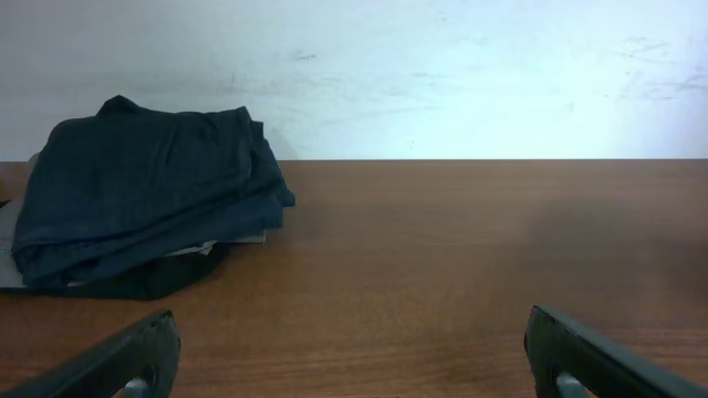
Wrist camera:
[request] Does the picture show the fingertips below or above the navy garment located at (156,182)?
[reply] below
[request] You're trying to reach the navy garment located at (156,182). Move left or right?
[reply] left
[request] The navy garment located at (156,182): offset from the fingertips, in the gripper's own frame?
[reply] 22.0 cm to the left, then 8.4 cm down, then 29.1 cm forward
